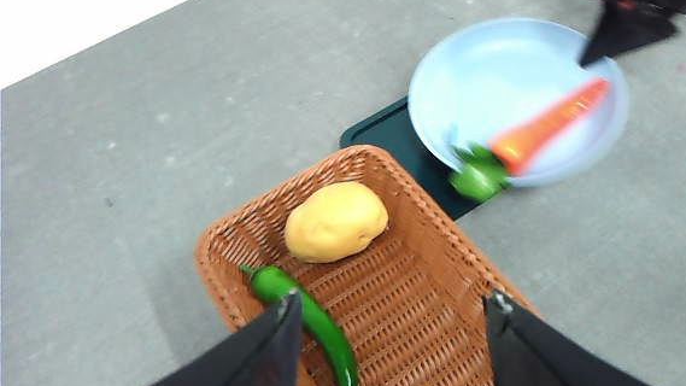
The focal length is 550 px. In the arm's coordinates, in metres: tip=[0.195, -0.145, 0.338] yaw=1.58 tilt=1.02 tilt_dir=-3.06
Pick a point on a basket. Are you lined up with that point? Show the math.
Basket: at (405, 297)
Spot straight below the gripper: below the image
Gap right in the image ≈ -0.026 m
Gap up in the image ≈ 0.168 m
Image right, in the arm's axes = (cos(yaw), sin(yaw)) = (cos(1.58), sin(1.58)) = (-0.009, 1.000)
Image up, in the arm's axes = (-sin(yaw), cos(yaw)) = (-1.000, -0.009)
Move = gap right × image right + gap up × image up = -0.026 × (-0.009, 1.000) + 0.168 × (-1.000, -0.009) = (-0.168, -0.028) m
Target = tip + move = (0.195, -0.145) + (-0.168, -0.028) = (0.027, -0.173) m
Distance to move = √((-0.168)² + (-0.028)²) = 0.170 m
Lined up (within 0.02 m)? 0.170 ≥ 0.02, so no
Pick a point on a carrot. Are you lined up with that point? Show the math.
Carrot: at (519, 144)
Spot straight below the gripper: below the image
Gap right in the image ≈ 0.092 m
Gap up in the image ≈ 0.317 m
Image right, in the arm's axes = (cos(yaw), sin(yaw)) = (cos(1.58), sin(1.58)) = (-0.009, 1.000)
Image up, in the arm's axes = (-sin(yaw), cos(yaw)) = (-1.000, -0.009)
Move = gap right × image right + gap up × image up = 0.092 × (-0.009, 1.000) + 0.317 × (-1.000, -0.009) = (-0.318, 0.089) m
Target = tip + move = (0.195, -0.145) + (-0.318, 0.089) = (-0.123, -0.056) m
Distance to move = √((-0.318)² + 0.089²) = 0.330 m
Lined up (within 0.02 m)? 0.330 ≥ 0.02, so no
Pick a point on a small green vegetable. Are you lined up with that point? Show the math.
Small green vegetable: at (271, 282)
Spot straight below the gripper: below the image
Gap right in the image ≈ -0.138 m
Gap up in the image ≈ 0.173 m
Image right, in the arm's axes = (cos(yaw), sin(yaw)) = (cos(1.58), sin(1.58)) = (-0.009, 1.000)
Image up, in the arm's axes = (-sin(yaw), cos(yaw)) = (-1.000, -0.009)
Move = gap right × image right + gap up × image up = -0.138 × (-0.009, 1.000) + 0.173 × (-1.000, -0.009) = (-0.172, -0.140) m
Target = tip + move = (0.195, -0.145) + (-0.172, -0.140) = (0.023, -0.285) m
Distance to move = √((-0.172)² + (-0.140)²) = 0.222 m
Lined up (within 0.02 m)? 0.222 ≥ 0.02, so no
